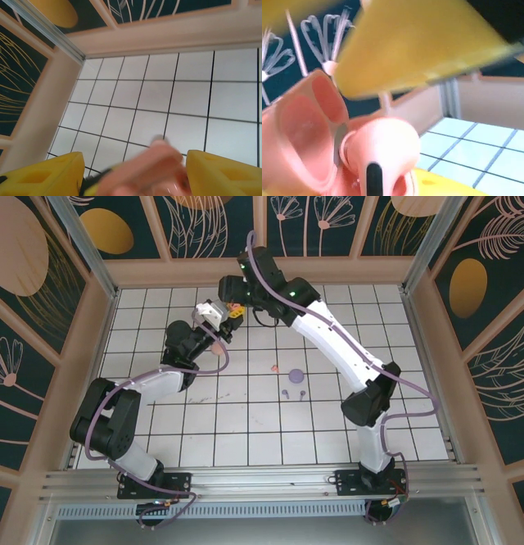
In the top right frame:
If I'm looking through this camera, how far away is the point at column 298, row 44? 47.7 cm
Quick check: how far is the point at column 395, row 7 from the point at column 433, row 17? 1.5 cm
Please determine whether the point at column 416, row 66 is closer to the camera than the point at column 361, row 150. no
Need depth of the point at column 395, row 7 from the camera. 9.9 cm
Estimate the camera's range to the point at column 433, row 17. 9.4 cm
please estimate depth for the point at column 437, row 63 9.4 cm
